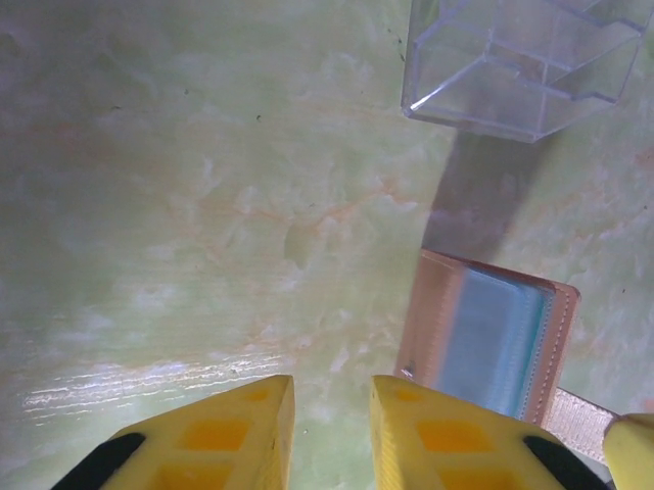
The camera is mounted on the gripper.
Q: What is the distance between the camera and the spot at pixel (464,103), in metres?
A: About 0.214 metres
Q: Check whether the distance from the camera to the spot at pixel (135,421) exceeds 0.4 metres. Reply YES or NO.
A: NO
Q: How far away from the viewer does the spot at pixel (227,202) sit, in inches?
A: About 6.4 inches
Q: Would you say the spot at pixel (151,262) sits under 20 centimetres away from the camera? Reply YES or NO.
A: YES
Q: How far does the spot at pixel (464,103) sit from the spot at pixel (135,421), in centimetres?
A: About 21.6 centimetres
